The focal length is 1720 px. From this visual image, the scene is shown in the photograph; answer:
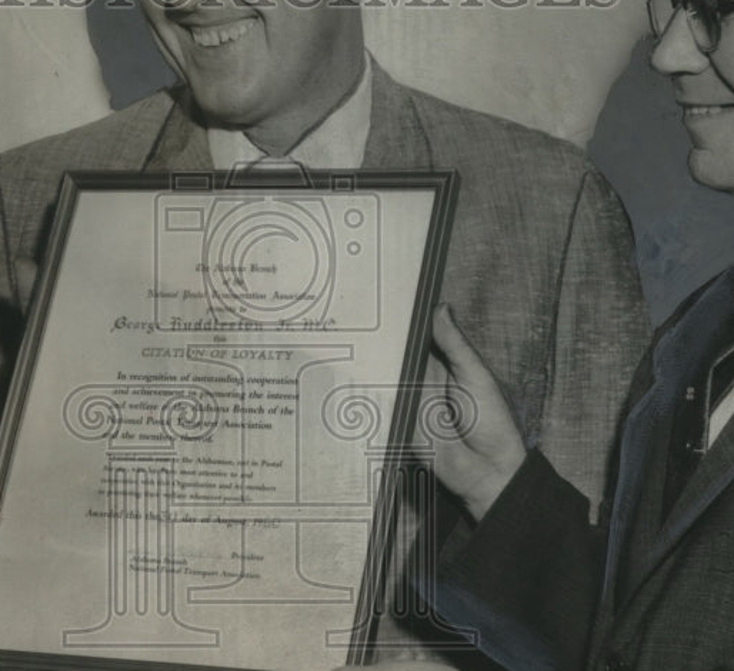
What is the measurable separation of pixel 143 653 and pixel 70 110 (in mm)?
923

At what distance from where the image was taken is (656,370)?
2881 mm

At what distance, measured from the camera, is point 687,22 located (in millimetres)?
2873

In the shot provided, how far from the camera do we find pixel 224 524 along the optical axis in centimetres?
279

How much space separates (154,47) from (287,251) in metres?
0.42

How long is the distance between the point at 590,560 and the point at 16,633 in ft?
3.11

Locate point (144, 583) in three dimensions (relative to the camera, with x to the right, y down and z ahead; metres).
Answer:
(-0.36, 0.40, 2.78)

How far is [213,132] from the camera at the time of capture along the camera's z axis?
290 cm

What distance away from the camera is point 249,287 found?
2.83 metres

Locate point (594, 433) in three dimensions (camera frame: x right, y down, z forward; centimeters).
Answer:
(38, 16, 288)

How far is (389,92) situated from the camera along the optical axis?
291 centimetres

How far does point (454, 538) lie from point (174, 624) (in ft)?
1.56

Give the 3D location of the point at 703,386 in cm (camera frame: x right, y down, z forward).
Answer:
(55, 8, 285)

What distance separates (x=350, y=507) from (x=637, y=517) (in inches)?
18.4

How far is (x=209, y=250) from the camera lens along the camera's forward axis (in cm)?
284

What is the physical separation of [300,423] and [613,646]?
615 mm

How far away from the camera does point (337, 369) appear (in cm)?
279

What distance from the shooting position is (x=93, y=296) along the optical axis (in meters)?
2.83
